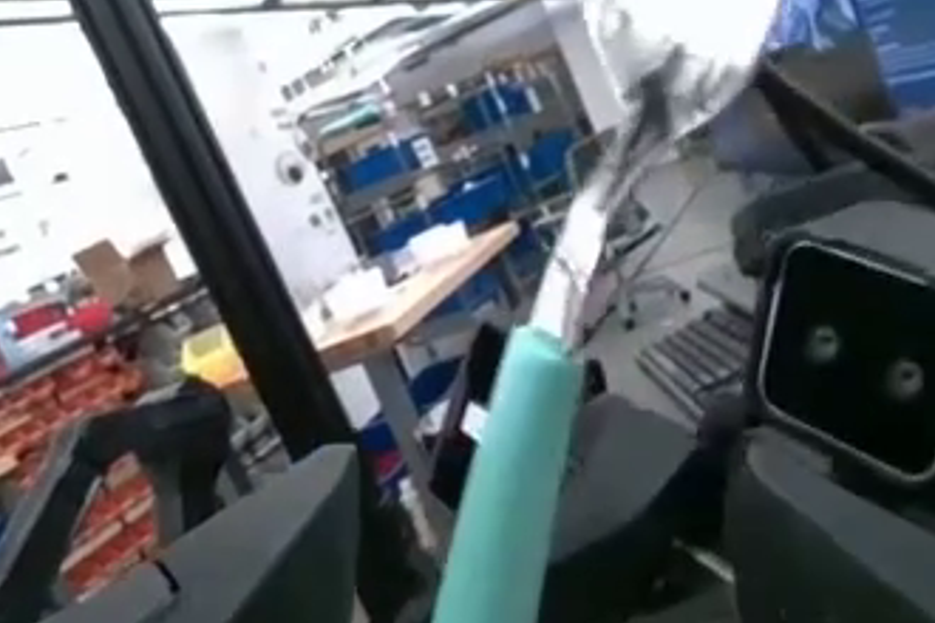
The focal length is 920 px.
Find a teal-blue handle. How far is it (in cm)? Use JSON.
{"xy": [514, 522], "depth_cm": 11.8}
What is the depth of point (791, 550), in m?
0.09
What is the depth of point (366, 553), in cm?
54.7
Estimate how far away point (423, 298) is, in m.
2.47
